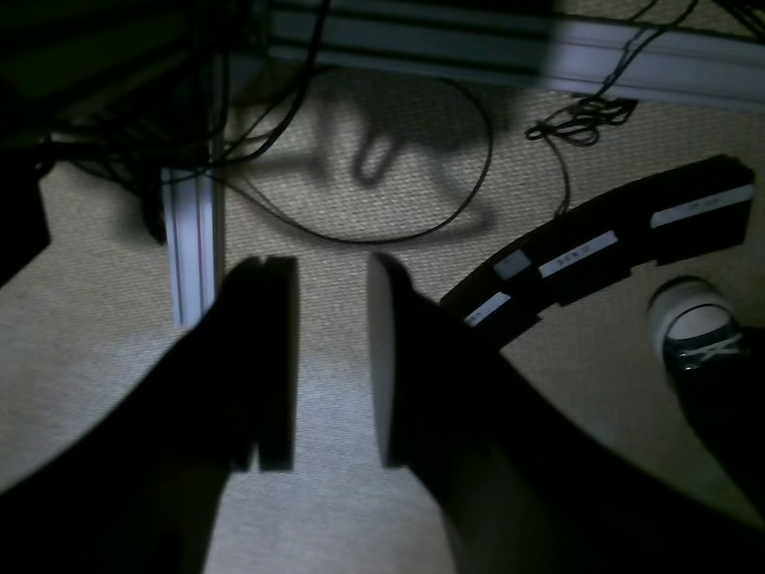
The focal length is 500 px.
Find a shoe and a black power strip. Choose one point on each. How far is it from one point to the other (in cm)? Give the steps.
Shoe: pixel (694, 323), depth ~ 70.6 cm
Black power strip: pixel (608, 240), depth ~ 60.8 cm
Difference across the image ~ 20.7 cm
Depth difference = 70.6 - 60.8 = 9.8 cm
Straight-line distance = sqrt(difference across the image**2 + depth difference**2) = sqrt(20.7**2 + 9.8**2) = 22.9 cm
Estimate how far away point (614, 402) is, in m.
0.877
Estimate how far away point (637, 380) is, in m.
0.845
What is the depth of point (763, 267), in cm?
72.9
